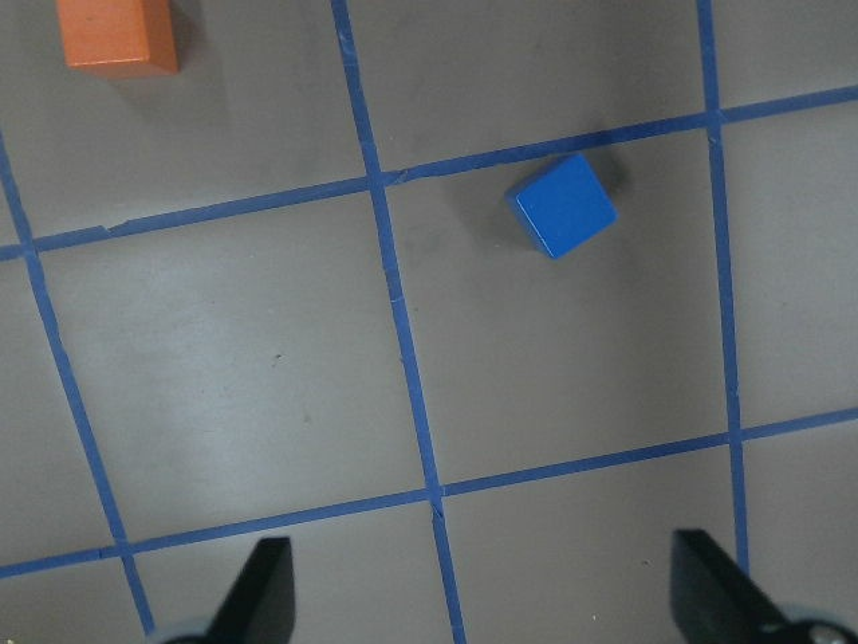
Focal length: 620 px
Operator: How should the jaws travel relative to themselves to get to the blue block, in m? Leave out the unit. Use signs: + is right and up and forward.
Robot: 0.068, 0.105, 0.243
